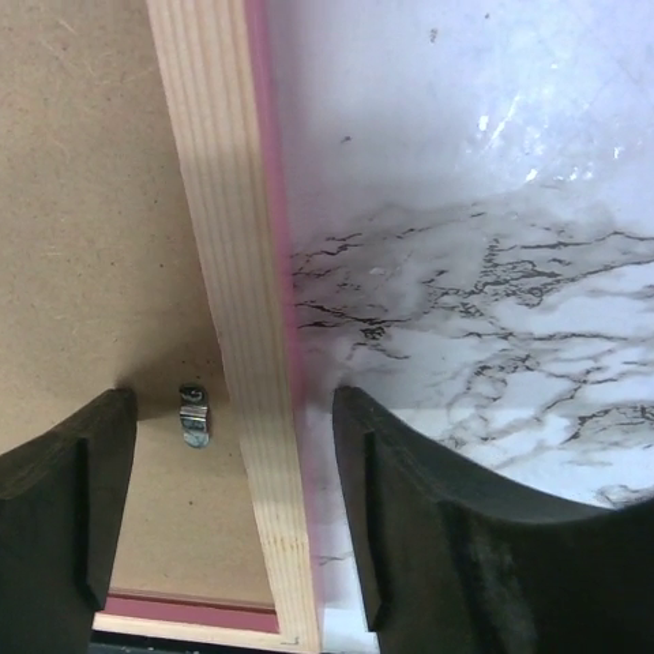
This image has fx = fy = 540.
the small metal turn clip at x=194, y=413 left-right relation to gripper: Left.
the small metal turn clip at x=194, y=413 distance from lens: 15 centimeters.
